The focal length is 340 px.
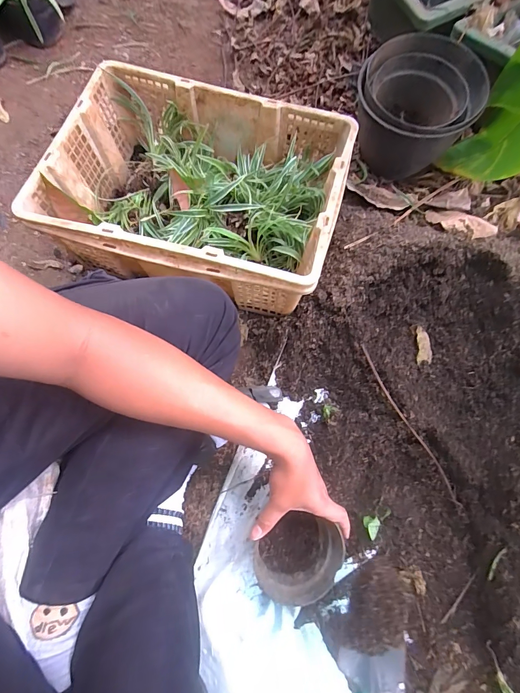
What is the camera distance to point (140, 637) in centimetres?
37.0

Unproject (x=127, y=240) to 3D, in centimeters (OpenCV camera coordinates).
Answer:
(-19.5, -15.6, 50.6)

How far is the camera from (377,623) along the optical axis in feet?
1.19

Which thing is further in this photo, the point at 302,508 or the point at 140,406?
the point at 302,508

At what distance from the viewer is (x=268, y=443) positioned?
0.41m

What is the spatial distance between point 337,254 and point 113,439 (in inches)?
19.74

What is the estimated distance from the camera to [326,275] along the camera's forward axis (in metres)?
0.64

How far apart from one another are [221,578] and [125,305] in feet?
1.39

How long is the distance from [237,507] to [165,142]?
694 millimetres

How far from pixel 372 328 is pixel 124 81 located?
0.63 m

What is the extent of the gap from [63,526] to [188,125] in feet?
2.22

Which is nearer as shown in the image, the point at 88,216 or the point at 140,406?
the point at 140,406

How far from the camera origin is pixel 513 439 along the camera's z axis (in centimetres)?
51.3

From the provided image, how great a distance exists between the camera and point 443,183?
774 millimetres

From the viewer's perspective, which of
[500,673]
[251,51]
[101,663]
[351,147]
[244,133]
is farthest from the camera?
[251,51]

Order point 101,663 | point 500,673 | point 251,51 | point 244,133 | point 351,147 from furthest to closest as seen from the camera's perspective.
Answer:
1. point 251,51
2. point 244,133
3. point 351,147
4. point 500,673
5. point 101,663

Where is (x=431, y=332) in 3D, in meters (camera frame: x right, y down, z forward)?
(0.301, -0.024, 0.606)

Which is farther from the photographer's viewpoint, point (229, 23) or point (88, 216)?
point (229, 23)

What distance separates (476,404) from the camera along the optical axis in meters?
0.57

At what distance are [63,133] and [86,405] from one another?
471 mm

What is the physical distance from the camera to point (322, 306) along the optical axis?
0.61m

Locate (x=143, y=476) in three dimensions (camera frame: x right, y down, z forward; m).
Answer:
(-0.141, 0.158, 0.417)

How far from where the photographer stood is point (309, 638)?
50.5 centimetres
